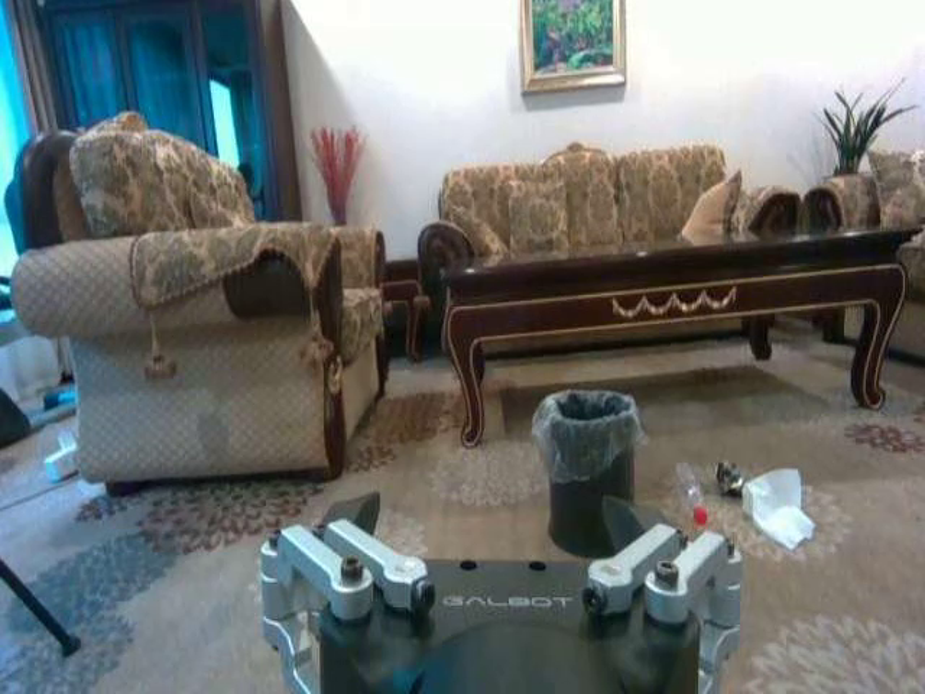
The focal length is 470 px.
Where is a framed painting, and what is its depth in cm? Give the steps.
Pixel: (573, 39)
Opposite edges: (522, 46), (625, 46)
Apparent size = 625 − 522 = 103 px
True size ≈ 76.2 cm
Distance = focal length × true size / apparent size = 470 × 76.2 / 103 = 347.7 cm
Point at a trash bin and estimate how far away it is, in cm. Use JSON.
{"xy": [586, 430], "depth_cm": 108.3}
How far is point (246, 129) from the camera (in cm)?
332.6
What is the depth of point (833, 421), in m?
1.659
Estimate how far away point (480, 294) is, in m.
1.698
